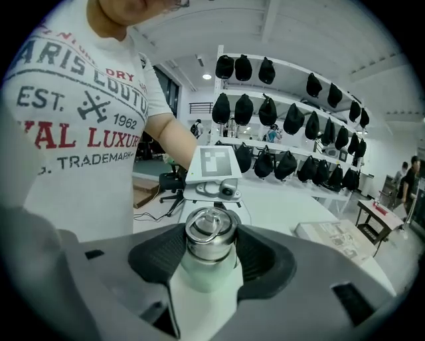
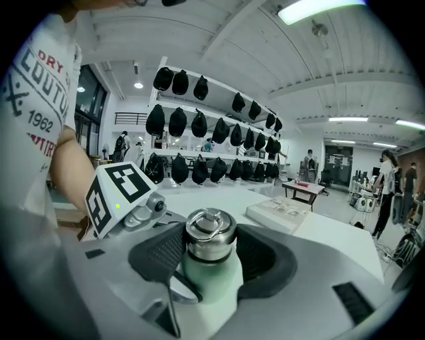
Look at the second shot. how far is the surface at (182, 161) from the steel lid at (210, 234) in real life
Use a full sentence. The distance from the steel lid at (210, 234) to the surface at (182, 161) is 30.3 inches.
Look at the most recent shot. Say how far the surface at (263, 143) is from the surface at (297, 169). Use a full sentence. The real-world distance between the surface at (263, 143) and the surface at (297, 169) is approximately 161.7 inches.
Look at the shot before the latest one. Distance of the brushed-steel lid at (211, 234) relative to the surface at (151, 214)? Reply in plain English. Straight-line distance, the surface at (151, 214) to the brushed-steel lid at (211, 234): 67.0 inches.
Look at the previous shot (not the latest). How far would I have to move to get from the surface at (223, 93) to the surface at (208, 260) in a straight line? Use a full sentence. The straight-line distance between the surface at (223, 93) and the surface at (208, 260) is 37.3 inches.
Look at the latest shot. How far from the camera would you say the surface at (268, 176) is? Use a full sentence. The distance between the lens and the surface at (268, 176) is 59.5 inches.
